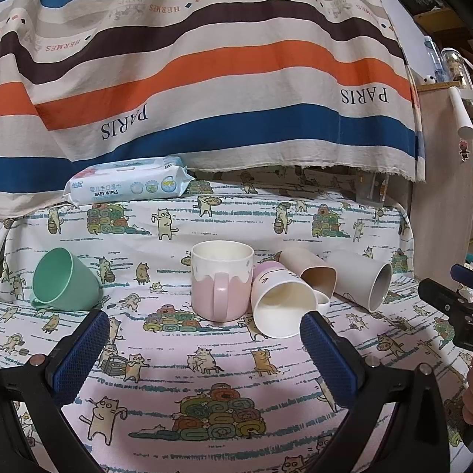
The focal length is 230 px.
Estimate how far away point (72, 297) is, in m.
0.280
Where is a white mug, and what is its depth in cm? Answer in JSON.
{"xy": [363, 278], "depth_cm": 27.0}
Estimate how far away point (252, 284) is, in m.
0.294
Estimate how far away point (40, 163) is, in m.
0.312
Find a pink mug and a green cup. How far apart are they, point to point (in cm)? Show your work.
Pink mug: at (221, 264), depth: about 26.1 cm
Green cup: at (53, 278), depth: about 30.8 cm
Offset across the image: about 26.5 cm
Depth offset = 30.8 - 26.1 = 4.7 cm
Total distance = sqrt(offset across the image^2 + depth offset^2) = sqrt(26.5^2 + 4.7^2) = 26.9 cm
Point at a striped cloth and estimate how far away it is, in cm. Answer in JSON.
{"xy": [67, 86], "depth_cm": 27.8}
